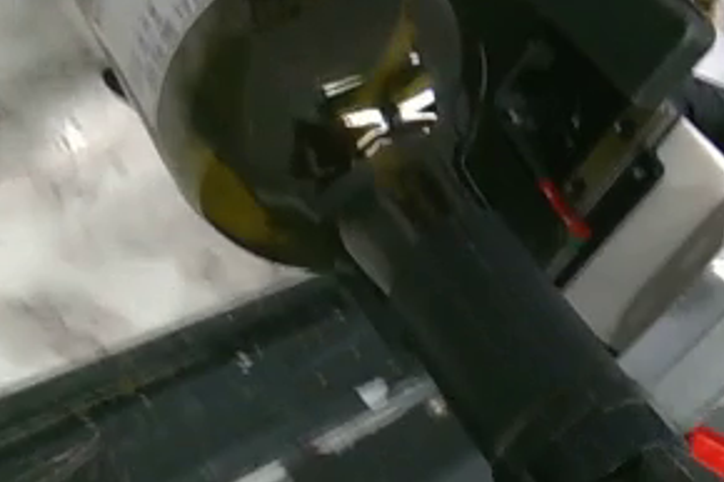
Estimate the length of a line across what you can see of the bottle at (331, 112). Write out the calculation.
Real size ~ 6.5 cm
Endpoints: (186, 195), (460, 40)
Size in pixels = sqrt((460 - 186)**2 + (195 - 40)**2) = 315 px
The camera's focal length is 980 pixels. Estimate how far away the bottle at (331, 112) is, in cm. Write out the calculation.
Distance from the camera = focal length * real size / size in pixels = 980 * 6.5 / 315 = 20.2 cm
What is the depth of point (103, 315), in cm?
38.7
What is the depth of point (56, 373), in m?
0.38
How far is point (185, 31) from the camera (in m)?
0.19
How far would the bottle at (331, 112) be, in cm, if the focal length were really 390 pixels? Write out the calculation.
Distance from the camera = focal length * real size / size in pixels = 390 * 6.5 / 315 = 8.0 cm
